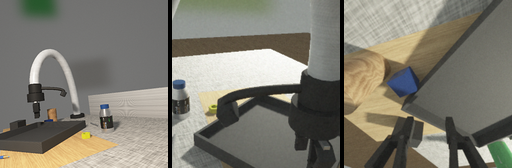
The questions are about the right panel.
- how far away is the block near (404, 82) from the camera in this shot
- Approximately 129 millimetres.
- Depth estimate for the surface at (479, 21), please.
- Roughly 93 millimetres from the viewpoint.
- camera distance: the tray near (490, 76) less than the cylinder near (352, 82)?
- no
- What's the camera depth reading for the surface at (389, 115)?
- Roughly 224 millimetres from the viewpoint.
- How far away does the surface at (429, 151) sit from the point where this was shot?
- 336 millimetres or so.
